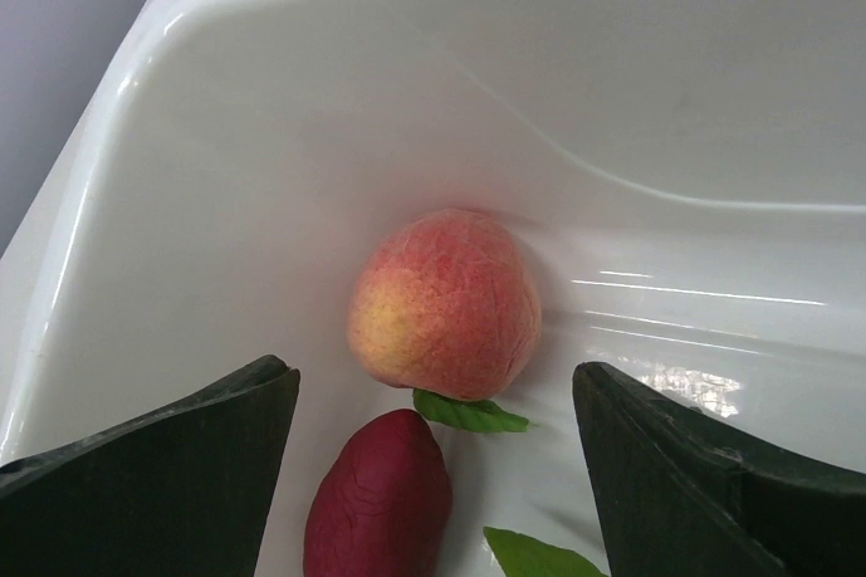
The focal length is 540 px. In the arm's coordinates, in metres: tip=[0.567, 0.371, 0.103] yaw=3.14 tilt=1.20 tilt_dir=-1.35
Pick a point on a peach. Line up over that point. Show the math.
Peach: pixel (446, 302)
Spot straight below the gripper: (489, 380)
Gap right in the image ≈ -0.005 m
Gap up in the image ≈ 0.023 m
Image right, in the arm's axes = (cos(yaw), sin(yaw)) = (cos(3.14), sin(3.14)) = (-1.000, 0.002)
Image up, in the arm's axes = (-sin(yaw), cos(yaw)) = (-0.002, -1.000)
Move = gap right × image right + gap up × image up = -0.005 × (-1.000, 0.002) + 0.023 × (-0.002, -1.000) = (0.005, -0.023) m
Target = tip + move = (0.567, 0.371) + (0.005, -0.023) = (0.572, 0.348) m
Distance to move = √(0.005² + (-0.023)²) = 0.024 m
Lined up before moving (within 0.02 m)? 0.024 ≥ 0.02, so no
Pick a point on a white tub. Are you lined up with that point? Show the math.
White tub: pixel (730, 138)
Spot straight below the gripper: (489, 380)
Gap right in the image ≈ 0.079 m
Gap up in the image ≈ 0.050 m
Image right, in the arm's axes = (cos(yaw), sin(yaw)) = (cos(3.14), sin(3.14)) = (-1.000, 0.002)
Image up, in the arm's axes = (-sin(yaw), cos(yaw)) = (-0.002, -1.000)
Move = gap right × image right + gap up × image up = 0.079 × (-1.000, 0.002) + 0.050 × (-0.002, -1.000) = (-0.079, -0.050) m
Target = tip + move = (0.567, 0.371) + (-0.079, -0.050) = (0.488, 0.321) m
Distance to move = √((-0.079)² + (-0.050)²) = 0.093 m
Lined up (within 0.02 m)? 0.093 ≥ 0.02, so no
